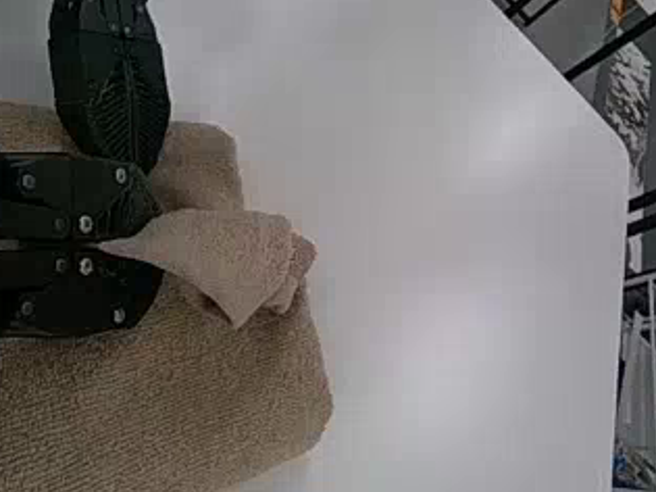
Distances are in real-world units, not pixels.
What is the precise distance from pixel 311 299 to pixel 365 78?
0.721ft

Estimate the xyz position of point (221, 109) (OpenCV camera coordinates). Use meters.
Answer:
(-0.075, -0.096, 0.314)

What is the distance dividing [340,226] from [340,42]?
0.18 meters

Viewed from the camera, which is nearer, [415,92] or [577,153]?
[415,92]

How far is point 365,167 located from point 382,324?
12.7 cm

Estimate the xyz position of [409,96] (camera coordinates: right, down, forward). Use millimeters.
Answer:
(77, -142, 430)

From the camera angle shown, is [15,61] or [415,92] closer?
[15,61]

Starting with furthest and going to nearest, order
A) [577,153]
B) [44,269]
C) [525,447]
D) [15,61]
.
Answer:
1. [577,153]
2. [525,447]
3. [15,61]
4. [44,269]

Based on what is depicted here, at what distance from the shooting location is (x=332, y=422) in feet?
0.91

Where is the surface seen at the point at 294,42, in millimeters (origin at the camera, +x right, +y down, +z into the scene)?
(-28, -170, 374)

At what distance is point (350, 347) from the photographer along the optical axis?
0.992 ft

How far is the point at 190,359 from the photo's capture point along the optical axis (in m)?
0.23

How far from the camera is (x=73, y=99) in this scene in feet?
0.72

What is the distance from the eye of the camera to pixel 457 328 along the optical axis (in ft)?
1.18

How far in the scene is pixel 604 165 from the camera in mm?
599

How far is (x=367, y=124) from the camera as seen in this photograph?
0.39 m

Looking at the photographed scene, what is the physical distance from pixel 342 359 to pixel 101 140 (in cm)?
19.2

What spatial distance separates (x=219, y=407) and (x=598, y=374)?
0.38 meters

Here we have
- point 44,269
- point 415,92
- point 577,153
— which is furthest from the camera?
point 577,153

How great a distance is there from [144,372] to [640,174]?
10.766 feet

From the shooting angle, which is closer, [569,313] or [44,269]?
[44,269]

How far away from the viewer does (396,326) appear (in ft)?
1.08

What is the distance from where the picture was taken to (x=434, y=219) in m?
0.39
